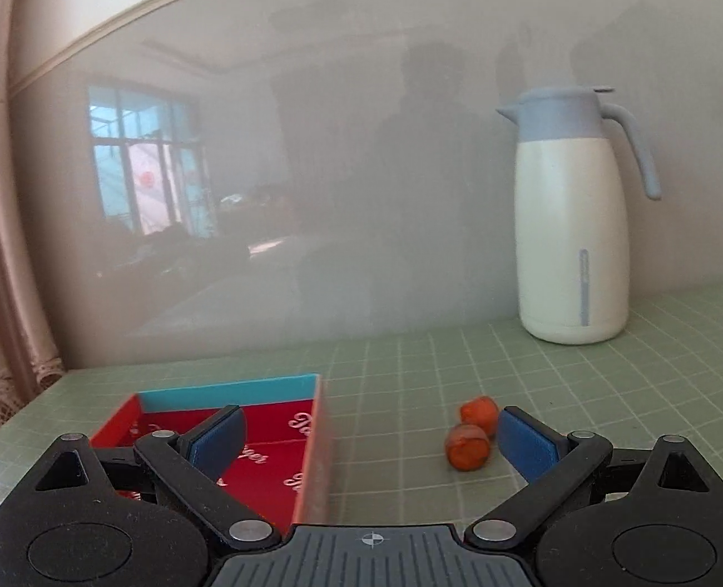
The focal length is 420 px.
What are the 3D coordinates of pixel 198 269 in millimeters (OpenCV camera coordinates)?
(-227, -34, 548)

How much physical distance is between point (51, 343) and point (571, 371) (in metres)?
0.760

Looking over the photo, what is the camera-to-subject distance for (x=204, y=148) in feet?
1.661

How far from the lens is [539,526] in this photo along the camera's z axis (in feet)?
0.192

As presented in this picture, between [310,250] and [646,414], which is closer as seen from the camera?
[646,414]

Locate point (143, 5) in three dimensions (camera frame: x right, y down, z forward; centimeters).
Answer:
(-33.4, -44.3, 45.6)

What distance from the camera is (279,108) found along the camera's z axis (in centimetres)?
48.4

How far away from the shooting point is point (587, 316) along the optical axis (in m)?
0.373

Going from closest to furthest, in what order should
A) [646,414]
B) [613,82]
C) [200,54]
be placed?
[646,414]
[613,82]
[200,54]

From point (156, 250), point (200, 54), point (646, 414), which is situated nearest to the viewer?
point (646, 414)

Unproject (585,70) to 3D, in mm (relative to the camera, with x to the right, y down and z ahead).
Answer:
(286, -293, 425)

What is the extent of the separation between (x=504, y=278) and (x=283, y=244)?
28.5 cm

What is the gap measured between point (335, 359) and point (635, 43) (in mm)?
588

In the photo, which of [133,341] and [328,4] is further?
[133,341]

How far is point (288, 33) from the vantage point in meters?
0.457

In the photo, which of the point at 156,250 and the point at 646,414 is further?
the point at 156,250

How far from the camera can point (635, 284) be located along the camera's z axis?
18.92 inches

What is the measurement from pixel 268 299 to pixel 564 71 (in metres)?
0.495

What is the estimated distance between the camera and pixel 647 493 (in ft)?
0.195

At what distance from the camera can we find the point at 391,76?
1.511ft

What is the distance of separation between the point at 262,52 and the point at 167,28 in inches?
6.69

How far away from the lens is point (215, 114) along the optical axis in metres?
0.493

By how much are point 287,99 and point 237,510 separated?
509 millimetres
